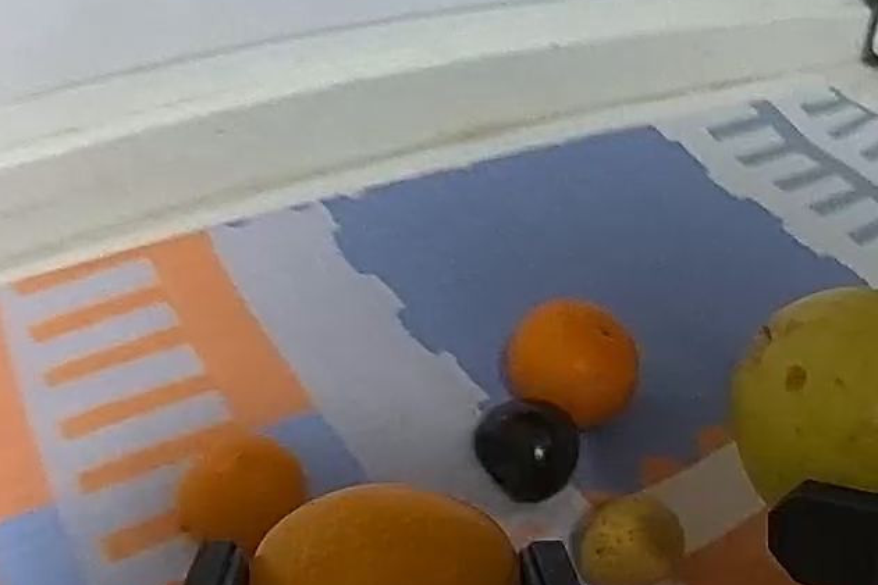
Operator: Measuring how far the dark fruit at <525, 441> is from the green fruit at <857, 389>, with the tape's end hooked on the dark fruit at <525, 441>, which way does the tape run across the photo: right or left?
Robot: right
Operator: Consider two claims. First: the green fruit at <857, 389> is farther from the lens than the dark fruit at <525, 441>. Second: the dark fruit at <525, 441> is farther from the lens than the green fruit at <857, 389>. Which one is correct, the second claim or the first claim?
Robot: the second claim
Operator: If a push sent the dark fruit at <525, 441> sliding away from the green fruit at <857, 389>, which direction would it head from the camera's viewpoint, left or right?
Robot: left
